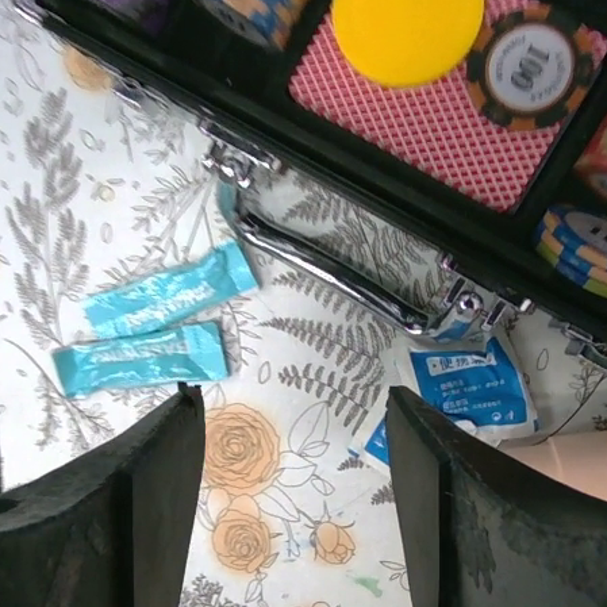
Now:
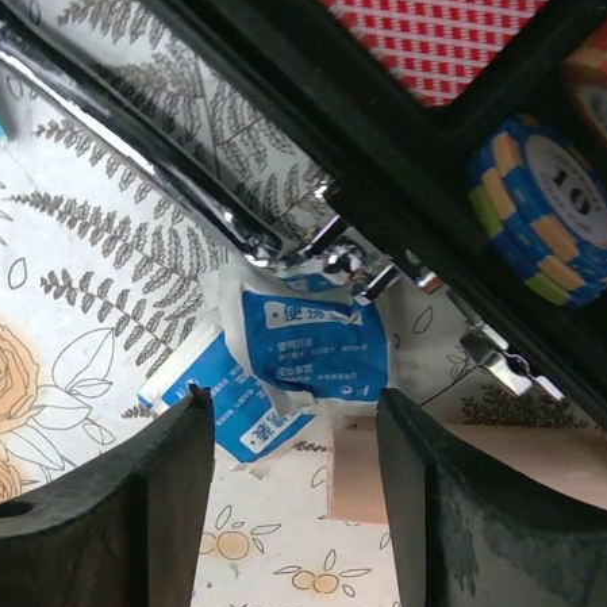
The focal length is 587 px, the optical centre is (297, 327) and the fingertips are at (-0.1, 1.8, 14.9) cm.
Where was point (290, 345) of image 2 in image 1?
[448, 385]
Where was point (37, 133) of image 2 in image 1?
[273, 282]
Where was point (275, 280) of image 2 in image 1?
[429, 341]
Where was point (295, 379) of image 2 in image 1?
[457, 410]
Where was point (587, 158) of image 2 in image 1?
out of view
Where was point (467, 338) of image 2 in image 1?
[567, 347]
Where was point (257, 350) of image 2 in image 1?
[427, 392]
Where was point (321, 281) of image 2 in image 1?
[458, 326]
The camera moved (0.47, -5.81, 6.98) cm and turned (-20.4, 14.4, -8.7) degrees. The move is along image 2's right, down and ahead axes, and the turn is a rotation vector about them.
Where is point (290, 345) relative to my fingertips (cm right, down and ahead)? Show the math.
Match in image 1: (448, 385)
Lens distortion: small
Corrected for the turn = (448, 385) rotated by (20.4, -14.4, 8.7) degrees = (304, 185)
Parallax in y = 185 - 345 = -160 px
Pixels from centre = 185 - 327 = -142 px
Depth = (focal length * move down - pixels from centre * move ahead) / parallax = (587 * (-5.81) - (-142) * 6.98) / (-160) = (-3410.47 - (-991.16)) / (-160) = -2419.31 / (-160) = 15.1 cm
Right of the camera = (x - centre x) * depth / focal length = (290 - 297) * 15.1 / 587 = -0.2 cm
Down from the camera = (y - centre y) * depth / focal length = (345 - 327) * 15.1 / 587 = 0.5 cm
Offset = (right, down, depth) - fingertips = (-0.2, 0.5, 15.1) - (-0.1, 1.8, 14.9) = (-0.1, -1.3, 0.2) cm
Between the fingers? maybe
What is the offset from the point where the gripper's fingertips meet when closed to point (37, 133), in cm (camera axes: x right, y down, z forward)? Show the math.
Match in image 1: (273, 282)
Lens distortion: small
Corrected for the turn = (273, 282) rotated by (20.4, -14.4, 8.7) degrees = (135, 32)
Parallax in y = 32 - 133 = -101 px
Pixels from centre = 32 - 327 = -295 px
Depth = (focal length * move down - pixels from centre * move ahead) / parallax = (587 * (-5.81) - (-295) * 6.98) / (-101) = (-3410.47 - (-2059.1)) / (-101) = -1351.37 / (-101) = 13.4 cm
Right of the camera = (x - centre x) * depth / focal length = (37 - 297) * 13.4 / 587 = -5.9 cm
Down from the camera = (y - centre y) * depth / focal length = (133 - 327) * 13.4 / 587 = -4.4 cm
Offset = (right, down, depth) - fingertips = (-5.9, -4.4, 13.4) - (-0.1, 1.8, 14.9) = (-5.8, -6.2, -1.5) cm
Between the fingers? no
